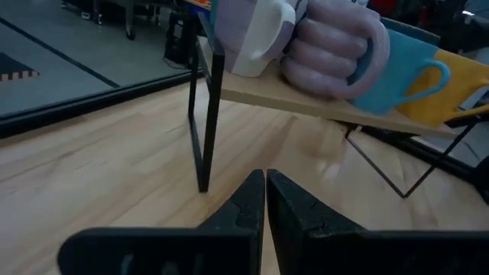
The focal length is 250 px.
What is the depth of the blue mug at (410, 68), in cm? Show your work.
True size ≈ 9.0 cm
Opposite edges: (388, 111), (424, 43)
Size in pixels = √((424 - 388)² + (111 - 43)²) = 77 px
Depth = focal length · true size / size in pixels = 250 · 9.0 / 77 = 29.2 cm
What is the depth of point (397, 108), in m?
0.38
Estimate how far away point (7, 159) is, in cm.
26.7
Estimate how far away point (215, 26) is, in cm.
26.4
